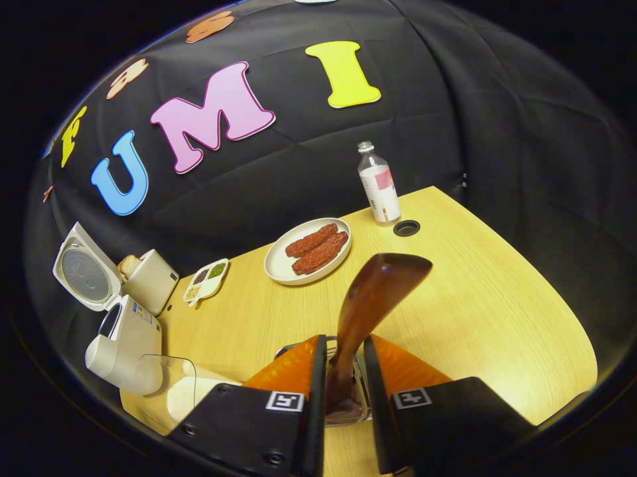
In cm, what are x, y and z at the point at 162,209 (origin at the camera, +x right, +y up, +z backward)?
(-56.2, 11.8, -60.5)

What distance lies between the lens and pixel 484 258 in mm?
247

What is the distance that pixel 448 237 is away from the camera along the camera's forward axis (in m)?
0.318

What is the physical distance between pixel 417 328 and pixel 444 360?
61 millimetres

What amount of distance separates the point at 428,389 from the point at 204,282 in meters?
0.617

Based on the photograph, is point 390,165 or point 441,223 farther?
point 390,165

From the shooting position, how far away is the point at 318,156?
55.2cm

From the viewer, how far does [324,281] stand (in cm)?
37.2

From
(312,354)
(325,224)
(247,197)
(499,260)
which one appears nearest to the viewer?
(312,354)

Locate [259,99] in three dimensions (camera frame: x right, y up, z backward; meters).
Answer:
(-0.170, 0.422, -0.443)

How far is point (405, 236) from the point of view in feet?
1.224

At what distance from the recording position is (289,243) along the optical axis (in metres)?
0.513

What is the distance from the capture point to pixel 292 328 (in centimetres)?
30.8

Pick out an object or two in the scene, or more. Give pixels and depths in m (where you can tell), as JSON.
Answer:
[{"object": "wooden spoon", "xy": [373, 305], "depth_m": 0.084}, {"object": "chopstick holder", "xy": [350, 414]}]

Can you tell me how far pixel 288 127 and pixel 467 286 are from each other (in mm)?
569

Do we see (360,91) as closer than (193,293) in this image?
Yes

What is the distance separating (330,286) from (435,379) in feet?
0.955

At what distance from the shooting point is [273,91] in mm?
431
